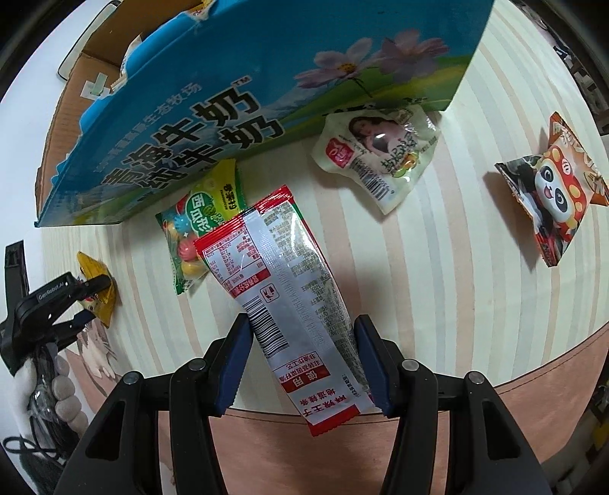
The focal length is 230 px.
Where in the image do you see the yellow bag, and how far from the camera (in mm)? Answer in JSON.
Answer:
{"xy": [107, 301], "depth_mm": 198}

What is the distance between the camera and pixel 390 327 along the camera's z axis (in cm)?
15.3

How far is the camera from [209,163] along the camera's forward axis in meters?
0.15

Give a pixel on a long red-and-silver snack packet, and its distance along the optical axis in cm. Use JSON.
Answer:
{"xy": [281, 300], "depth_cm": 10.5}

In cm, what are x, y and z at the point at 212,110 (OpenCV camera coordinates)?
(-4.5, -6.9, 9.0)

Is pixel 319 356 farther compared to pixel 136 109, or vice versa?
pixel 319 356

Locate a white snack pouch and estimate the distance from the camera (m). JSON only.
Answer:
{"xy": [376, 152], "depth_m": 0.119}

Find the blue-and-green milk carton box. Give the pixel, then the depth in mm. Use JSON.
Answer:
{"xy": [213, 102], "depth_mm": 84}

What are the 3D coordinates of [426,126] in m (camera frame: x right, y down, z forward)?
(0.073, -0.078, 0.113)

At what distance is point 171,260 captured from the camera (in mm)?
174

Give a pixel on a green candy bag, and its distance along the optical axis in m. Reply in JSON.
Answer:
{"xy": [201, 217], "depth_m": 0.158}

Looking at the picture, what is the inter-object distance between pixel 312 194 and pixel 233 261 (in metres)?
0.08

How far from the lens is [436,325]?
0.478ft

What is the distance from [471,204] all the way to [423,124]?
2.48 inches

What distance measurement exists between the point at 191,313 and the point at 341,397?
0.15m

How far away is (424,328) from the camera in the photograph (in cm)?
14.8

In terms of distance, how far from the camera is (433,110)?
0.12 m

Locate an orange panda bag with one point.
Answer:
(551, 190)

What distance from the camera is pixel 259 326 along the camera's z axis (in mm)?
107

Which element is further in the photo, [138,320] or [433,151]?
[138,320]

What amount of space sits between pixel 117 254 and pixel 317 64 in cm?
28.1

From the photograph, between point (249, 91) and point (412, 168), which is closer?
point (249, 91)

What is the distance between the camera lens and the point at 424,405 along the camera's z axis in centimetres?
5.2
